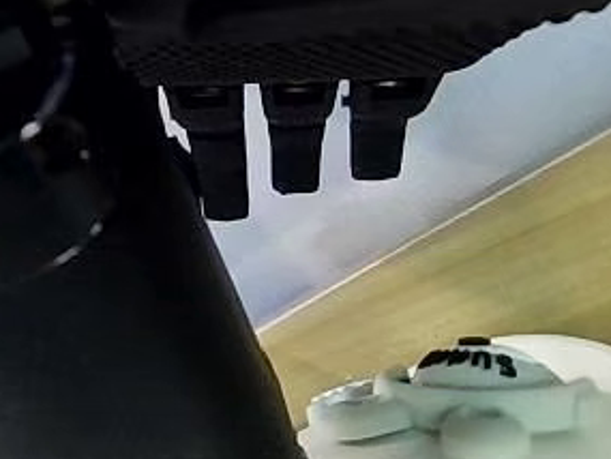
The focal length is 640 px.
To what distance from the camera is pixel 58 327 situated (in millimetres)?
59

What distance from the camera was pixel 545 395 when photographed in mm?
109

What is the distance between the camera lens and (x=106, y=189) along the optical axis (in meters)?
0.06

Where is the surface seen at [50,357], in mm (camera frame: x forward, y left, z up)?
(60, 25, -12)

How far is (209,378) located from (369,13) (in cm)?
4.0

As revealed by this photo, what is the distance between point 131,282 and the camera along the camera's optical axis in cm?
6.2

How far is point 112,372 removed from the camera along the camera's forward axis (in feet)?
0.21

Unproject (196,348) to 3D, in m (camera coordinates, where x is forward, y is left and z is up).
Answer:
(0.069, 0.012, -0.013)

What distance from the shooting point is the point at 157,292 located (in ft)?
0.21

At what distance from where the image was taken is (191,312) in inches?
2.67

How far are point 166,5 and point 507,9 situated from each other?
0.03 meters

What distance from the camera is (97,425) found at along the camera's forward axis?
2.52 inches

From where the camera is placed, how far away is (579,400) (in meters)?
0.11

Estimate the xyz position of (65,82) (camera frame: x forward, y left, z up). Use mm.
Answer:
(54, 21, 13)
